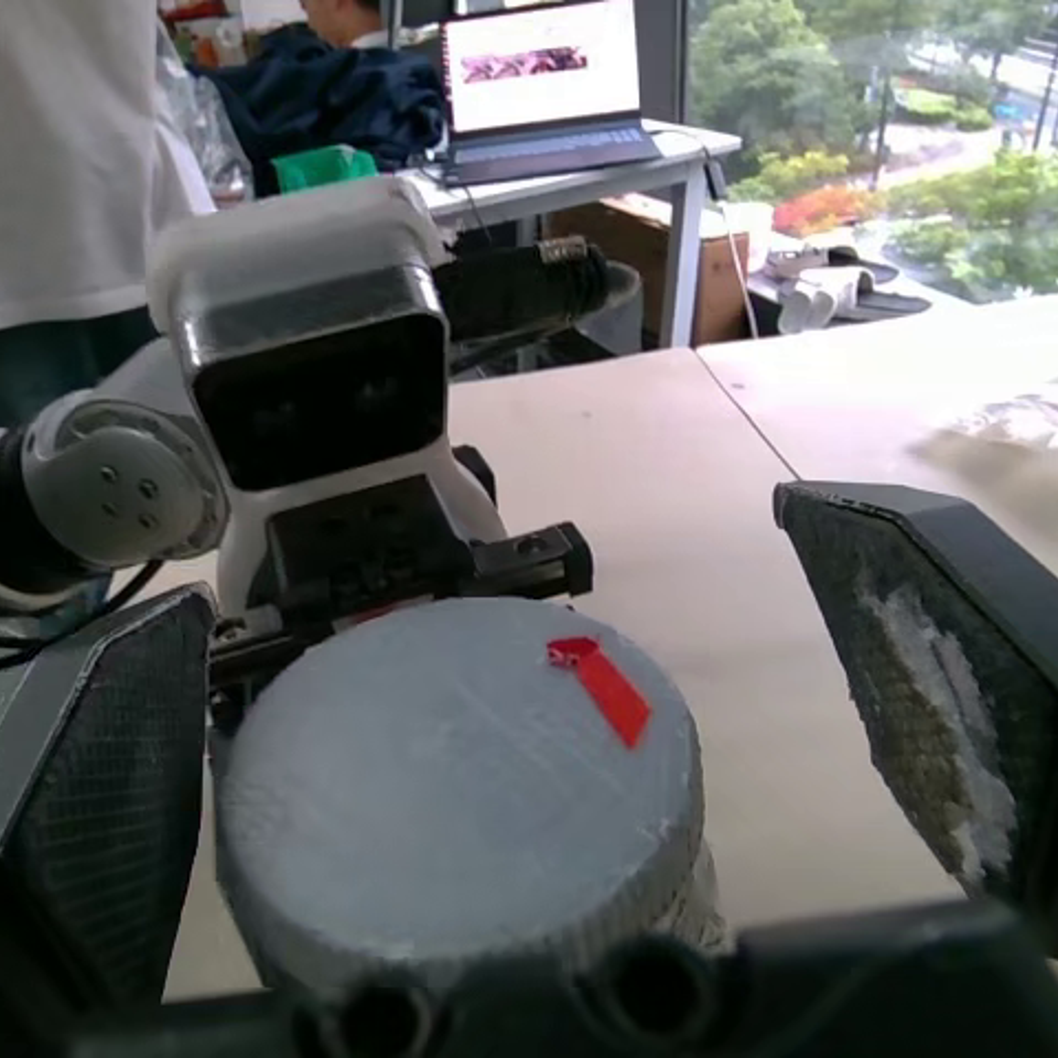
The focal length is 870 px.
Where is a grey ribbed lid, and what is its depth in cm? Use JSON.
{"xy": [435, 805], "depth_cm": 7.3}
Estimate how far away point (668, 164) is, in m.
1.172
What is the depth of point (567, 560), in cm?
15.8
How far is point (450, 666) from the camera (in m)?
0.086
